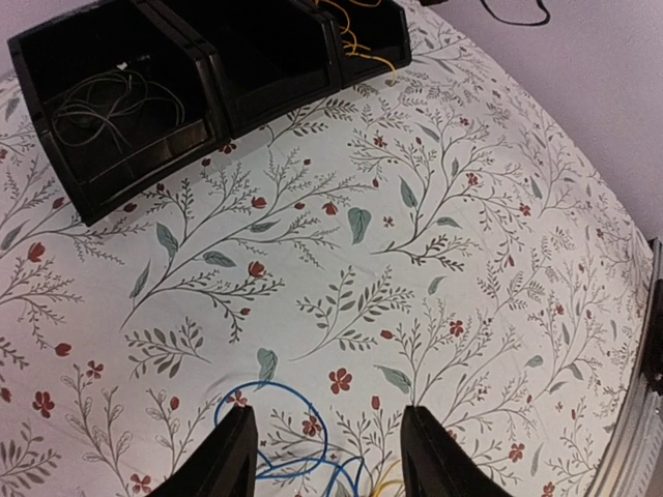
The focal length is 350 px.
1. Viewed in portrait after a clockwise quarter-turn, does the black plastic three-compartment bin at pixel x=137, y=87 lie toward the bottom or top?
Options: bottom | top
top
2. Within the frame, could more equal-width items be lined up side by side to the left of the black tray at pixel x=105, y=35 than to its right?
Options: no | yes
no
